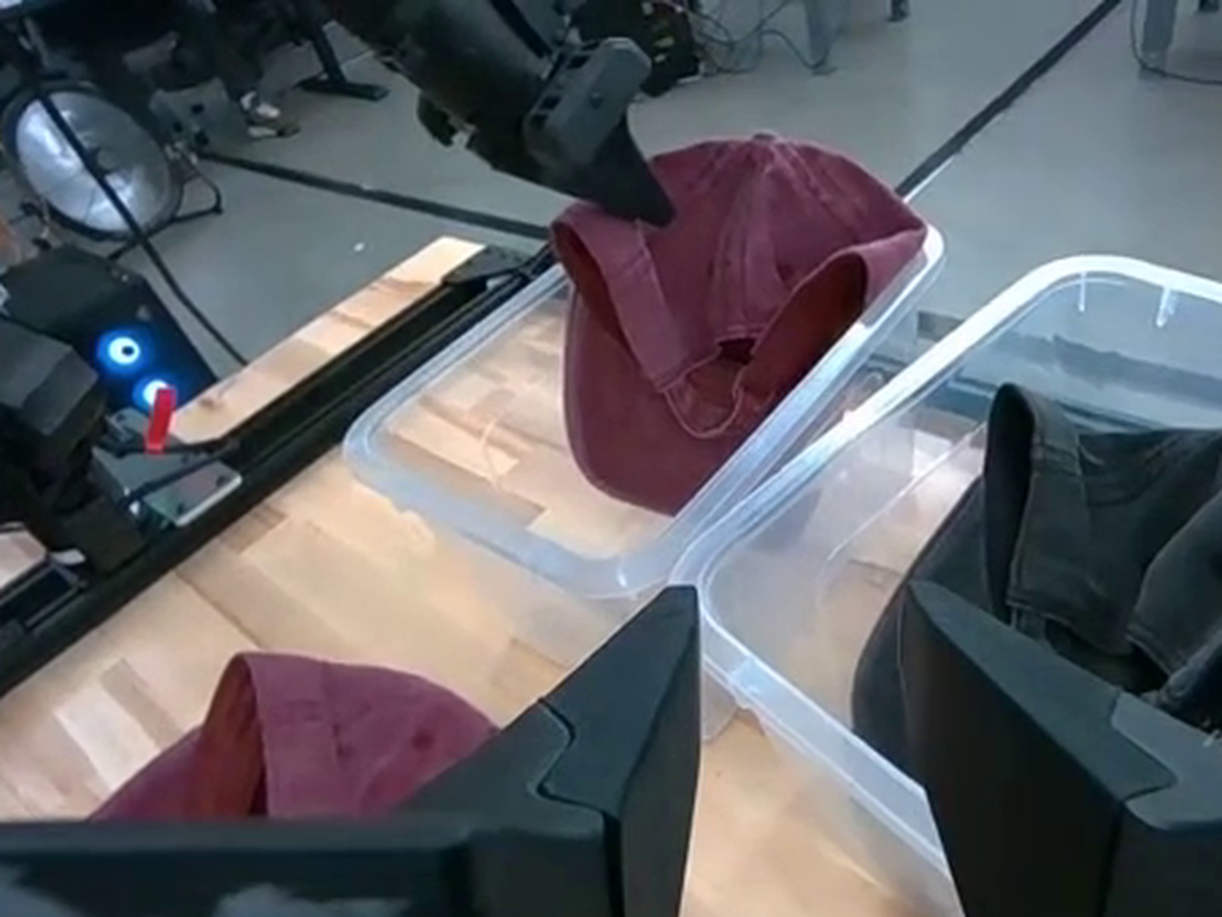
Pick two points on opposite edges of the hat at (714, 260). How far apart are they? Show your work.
Physical size ~ 19.1 cm
Opposite edges: (565, 424), (817, 149)
Size in pixels = sqrt((817 - 565)**2 + (424 - 149)**2) = 373 px
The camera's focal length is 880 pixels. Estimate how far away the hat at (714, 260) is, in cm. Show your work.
Distance = focal length * physical size / size in pixels = 880 * 19.1 / 373 = 45.1 cm
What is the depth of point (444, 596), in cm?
52.2
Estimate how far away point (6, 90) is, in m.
3.368
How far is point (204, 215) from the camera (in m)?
3.511
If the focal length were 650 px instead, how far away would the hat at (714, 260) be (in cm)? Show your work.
Distance = focal length * physical size / size in pixels = 650 * 19.1 / 373 = 33.3 cm
